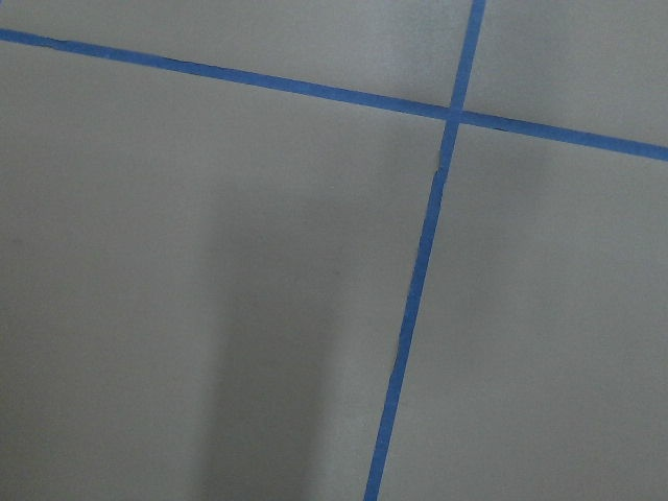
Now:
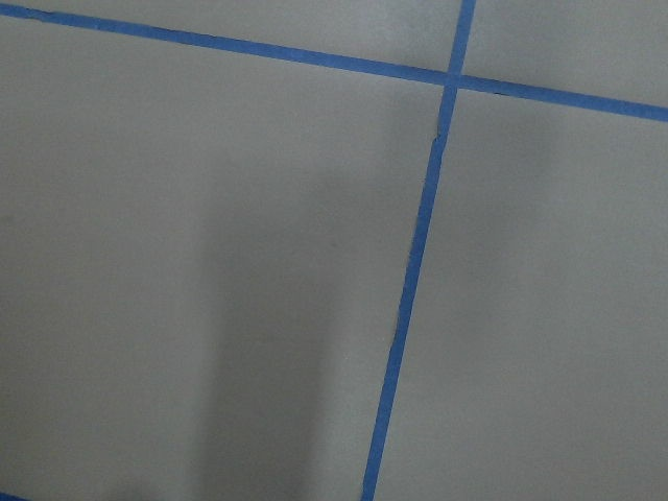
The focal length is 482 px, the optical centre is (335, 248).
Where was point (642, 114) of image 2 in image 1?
[637, 151]
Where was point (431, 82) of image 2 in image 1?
[433, 117]
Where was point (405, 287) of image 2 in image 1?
[406, 316]
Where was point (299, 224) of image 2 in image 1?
[302, 252]
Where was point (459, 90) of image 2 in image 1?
[460, 125]
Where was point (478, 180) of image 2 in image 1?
[478, 212]
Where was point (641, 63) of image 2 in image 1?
[637, 102]
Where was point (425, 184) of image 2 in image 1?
[426, 215]
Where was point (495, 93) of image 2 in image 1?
[495, 128]
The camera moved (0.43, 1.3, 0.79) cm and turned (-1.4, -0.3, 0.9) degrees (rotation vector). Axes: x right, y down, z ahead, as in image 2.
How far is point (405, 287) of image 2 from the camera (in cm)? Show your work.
Same point in image 1: (406, 316)
Lens distortion: small
Corrected for the turn = (406, 316) rotated by (1.4, 0.3, -0.9) degrees = (409, 303)
Disparity in y = 303 − 287 = 16 px
Pixels from centre = 303 − 248 = 55 px
Depth = (focal length × move down − pixels from centre × move ahead) / disparity = (482 × 1.3 − 55 × 0.79) / 16 = (626.6 − 43.45) / 16 = 583.15 / 16 = 36.4 cm
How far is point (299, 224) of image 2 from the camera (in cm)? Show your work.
Same point in image 1: (302, 252)
Lens distortion: small
Corrected for the turn = (302, 252) rotated by (1.4, 0.3, -0.9) degrees = (305, 241)
Disparity in y = 241 − 224 = 17 px
Pixels from centre = 241 − 248 = -7 px
Depth = (focal length × move down − pixels from centre × move ahead) / disparity = (482 × 1.3 − (-7) × 0.79) / 17 = (626.6 − (-5.53)) / 17 = 632.13 / 17 = 37.2 cm
